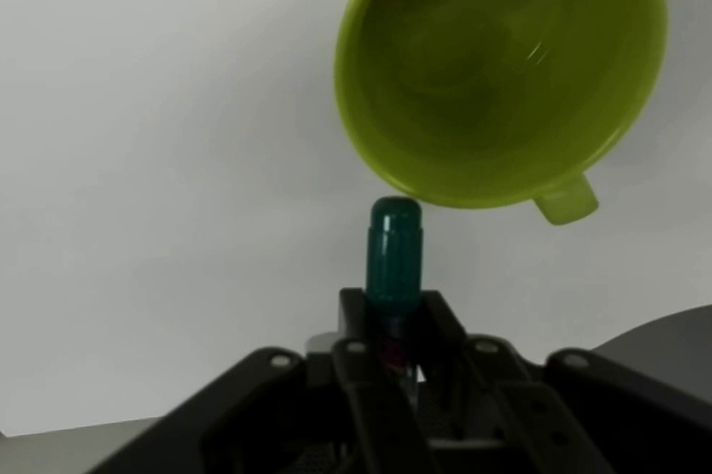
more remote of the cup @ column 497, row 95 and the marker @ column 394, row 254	cup
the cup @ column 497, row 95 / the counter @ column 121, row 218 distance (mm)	220
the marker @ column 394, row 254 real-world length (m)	0.04
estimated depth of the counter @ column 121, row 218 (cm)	32
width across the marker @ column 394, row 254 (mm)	16
